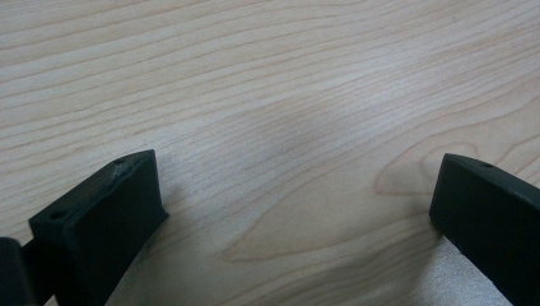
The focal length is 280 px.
i need the depth for the surface at (200, 121)
Measure in centimetres. Reply in plain English.

The surface at (200, 121) is at a depth of 11.1 centimetres.

Does the camera see the surface at (456, 117) at a greater distance than the surface at (339, 28)? Reply YES or NO.

NO

What is the Euclidean distance between the surface at (339, 28) and the surface at (390, 232)? Measure in centimetres. Reply in plain English.

The real-world distance between the surface at (339, 28) and the surface at (390, 232) is approximately 9.6 centimetres.

